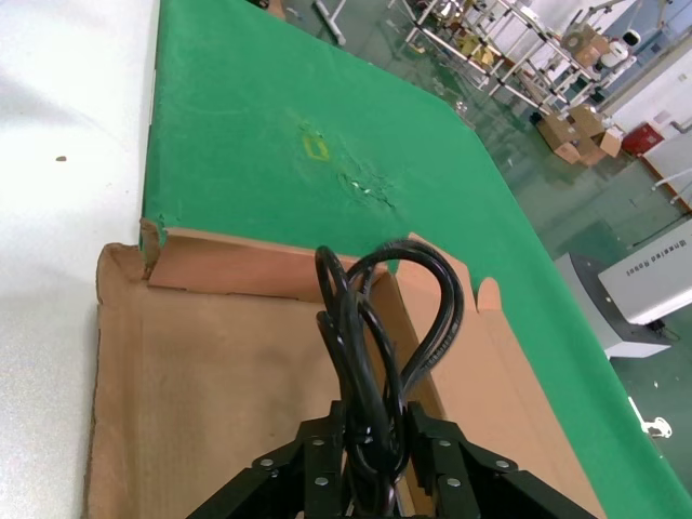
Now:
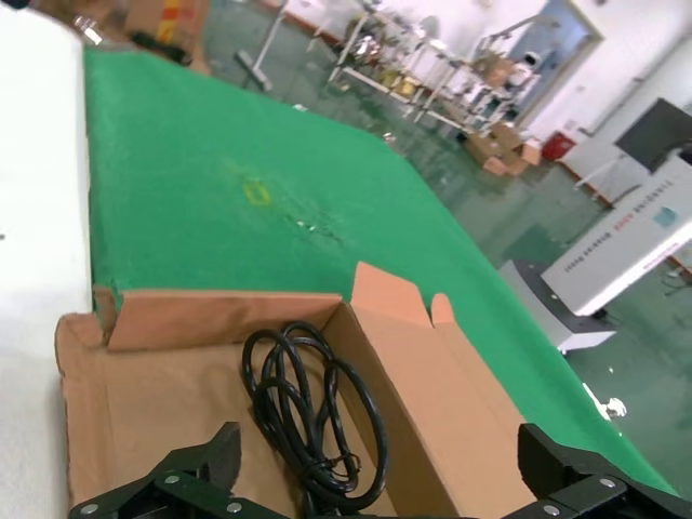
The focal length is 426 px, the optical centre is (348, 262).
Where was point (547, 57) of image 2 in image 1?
[650, 38]
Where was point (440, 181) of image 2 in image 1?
[506, 161]
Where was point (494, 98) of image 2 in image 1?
[581, 79]
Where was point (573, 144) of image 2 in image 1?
[661, 139]
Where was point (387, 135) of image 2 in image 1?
[459, 104]
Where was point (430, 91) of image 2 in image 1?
[512, 63]
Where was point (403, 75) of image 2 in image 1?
[485, 43]
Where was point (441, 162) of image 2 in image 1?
[510, 142]
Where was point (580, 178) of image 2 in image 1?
[661, 178]
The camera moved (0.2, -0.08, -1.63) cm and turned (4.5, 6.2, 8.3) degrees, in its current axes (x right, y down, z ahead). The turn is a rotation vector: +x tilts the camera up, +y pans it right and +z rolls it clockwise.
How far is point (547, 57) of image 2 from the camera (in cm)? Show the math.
Match in image 1: (650, 38)
Lens distortion: small
Corrected for the turn = (650, 38) rotated by (-4.5, -6.2, -8.3) degrees = (547, 58)
Parallax in y = 58 - 57 = 1 px, too small to triangulate
Depth: about 543.9 cm
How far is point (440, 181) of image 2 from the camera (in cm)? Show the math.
Match in image 1: (506, 161)
Lens distortion: small
Corrected for the turn = (506, 161) rotated by (-4.5, -6.2, -8.3) degrees = (440, 181)
Parallax in x = 440 - 440 = 0 px, too small to triangulate
Depth: about 364.7 cm
